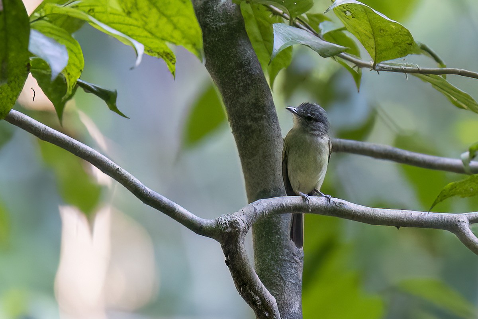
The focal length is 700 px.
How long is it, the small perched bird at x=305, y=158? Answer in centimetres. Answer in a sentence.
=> The estimate for the length of the small perched bird at x=305, y=158 is 11.8 centimetres.
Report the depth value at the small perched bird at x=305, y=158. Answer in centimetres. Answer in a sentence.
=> From the lens, the small perched bird at x=305, y=158 is about 57.0 centimetres away.
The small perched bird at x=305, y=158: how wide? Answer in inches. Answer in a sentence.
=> The true width of the small perched bird at x=305, y=158 is 1.5 inches.
